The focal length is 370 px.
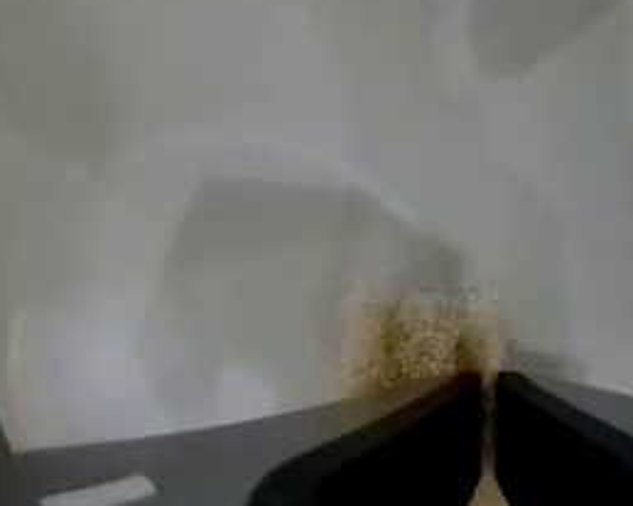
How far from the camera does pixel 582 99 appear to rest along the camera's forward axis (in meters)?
0.075

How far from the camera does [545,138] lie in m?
0.087

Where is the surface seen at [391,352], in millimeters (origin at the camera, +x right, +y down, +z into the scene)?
(25, 36, 134)

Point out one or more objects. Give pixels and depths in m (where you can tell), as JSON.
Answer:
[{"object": "smooth pan", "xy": [155, 40]}, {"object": "coarse yellow sponge", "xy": [413, 340], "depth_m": 0.129}]

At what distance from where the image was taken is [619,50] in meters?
0.063

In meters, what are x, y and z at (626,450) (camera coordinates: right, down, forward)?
(0.052, 0.041, 0.050)

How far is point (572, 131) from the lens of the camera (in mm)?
80

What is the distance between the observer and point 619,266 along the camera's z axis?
0.260 ft

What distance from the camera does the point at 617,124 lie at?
0.231 feet

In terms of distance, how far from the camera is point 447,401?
0.094 metres

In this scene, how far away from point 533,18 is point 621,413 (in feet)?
0.352

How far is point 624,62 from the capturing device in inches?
2.50

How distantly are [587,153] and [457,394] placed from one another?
78 millimetres
